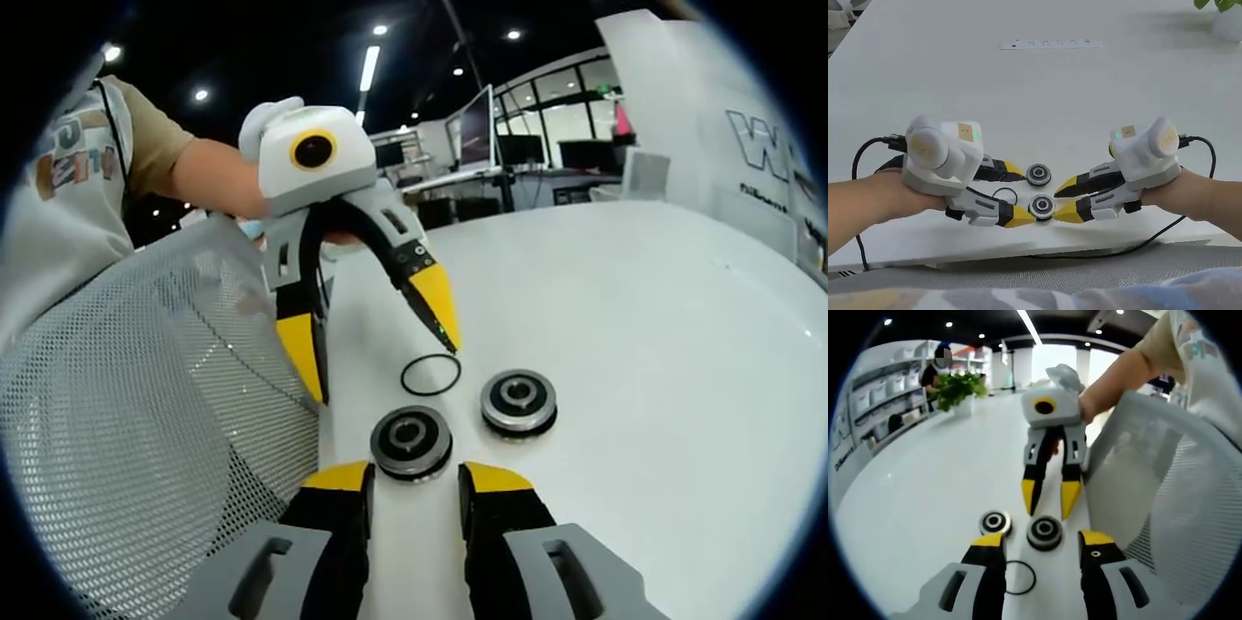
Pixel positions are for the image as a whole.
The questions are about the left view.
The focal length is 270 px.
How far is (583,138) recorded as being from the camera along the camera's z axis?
218.3 cm

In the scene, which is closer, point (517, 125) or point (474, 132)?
point (474, 132)

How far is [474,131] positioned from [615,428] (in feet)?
2.700

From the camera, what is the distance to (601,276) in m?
0.265

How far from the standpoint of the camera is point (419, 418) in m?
0.141

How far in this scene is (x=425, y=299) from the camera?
148 millimetres

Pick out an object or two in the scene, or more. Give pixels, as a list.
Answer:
- loose black rubber ring (430, 375)

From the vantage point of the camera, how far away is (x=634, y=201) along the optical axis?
0.626 metres

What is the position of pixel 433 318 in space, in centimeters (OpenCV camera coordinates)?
(0.9, -0.5, 14.8)

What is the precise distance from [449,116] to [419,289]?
518.4cm

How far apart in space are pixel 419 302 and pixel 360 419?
87mm

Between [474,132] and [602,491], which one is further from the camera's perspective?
[474,132]

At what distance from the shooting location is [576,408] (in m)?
0.140

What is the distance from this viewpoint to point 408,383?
19.4 cm

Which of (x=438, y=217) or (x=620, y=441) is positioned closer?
(x=620, y=441)

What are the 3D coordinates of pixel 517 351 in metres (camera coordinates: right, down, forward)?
(0.075, 0.017, 0.197)

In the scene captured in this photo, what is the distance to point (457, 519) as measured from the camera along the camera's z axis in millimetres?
105

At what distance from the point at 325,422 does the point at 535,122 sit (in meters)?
4.272
